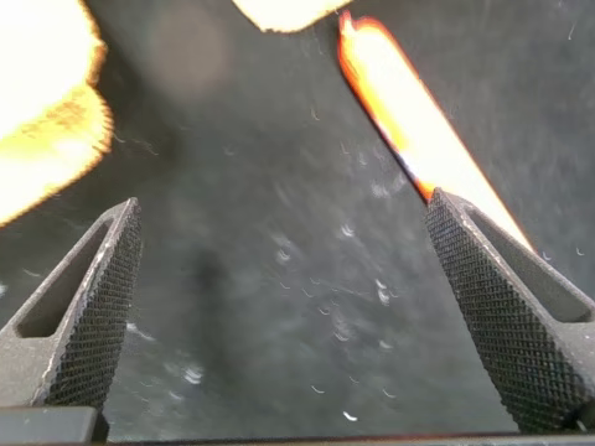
The distance between the lens and point column 539, row 221 is 25 centimeters.
Looking through the camera, point column 430, row 332 is about 21 centimeters away.
The scene depth at point column 57, row 202 is 17 centimeters.
The distance from the camera to point column 533, row 135 comes out to 27 centimeters.
Judging by eye, point column 122, row 426 is 16 centimeters from the camera.
The depth of point column 191, row 378 is 17 centimeters.
From where the picture was taken, point column 132, row 35 is about 19 centimeters away.
As the crow flies, point column 539, row 221 to point column 533, row 135 is 6 centimeters.
